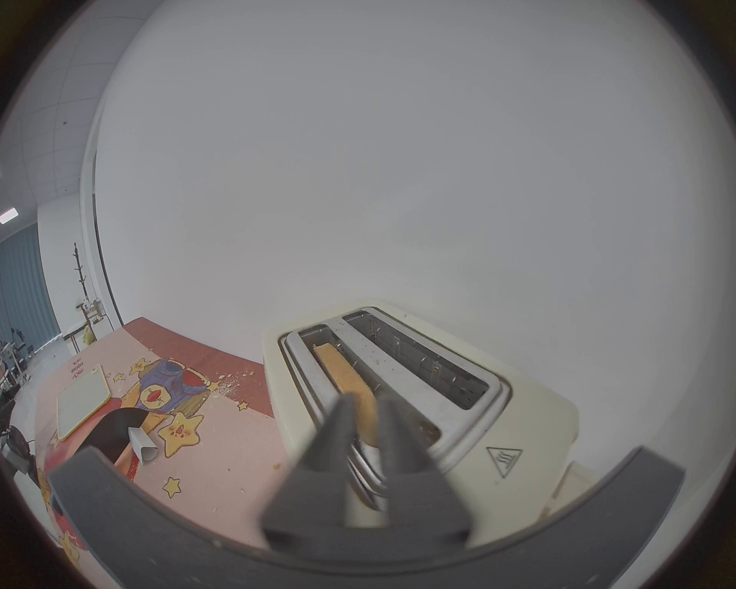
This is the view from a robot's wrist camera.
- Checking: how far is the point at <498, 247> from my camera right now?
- Approximately 17 cm.
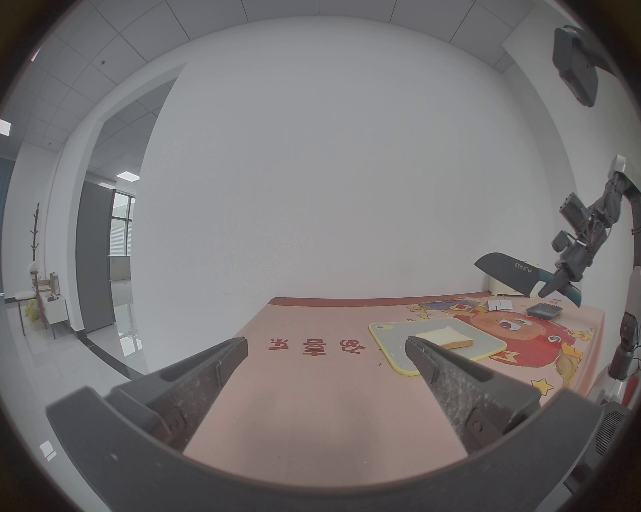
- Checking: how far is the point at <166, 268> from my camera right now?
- Approximately 64 cm.
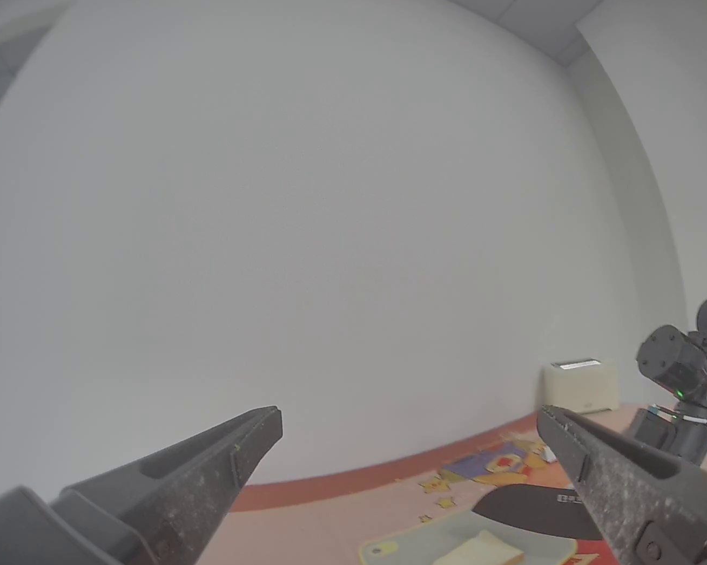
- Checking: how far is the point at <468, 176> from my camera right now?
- Approximately 86 cm.
